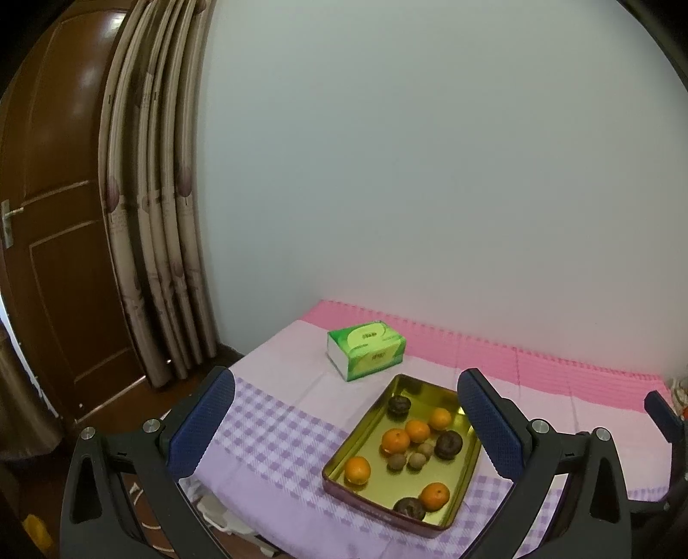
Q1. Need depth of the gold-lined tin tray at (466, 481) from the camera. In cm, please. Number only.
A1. 25.6

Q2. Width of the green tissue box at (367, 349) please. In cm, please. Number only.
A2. 10.1

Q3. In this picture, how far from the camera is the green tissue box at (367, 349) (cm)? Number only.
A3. 48.5

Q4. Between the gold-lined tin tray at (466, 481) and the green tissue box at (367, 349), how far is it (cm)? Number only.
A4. 29.4

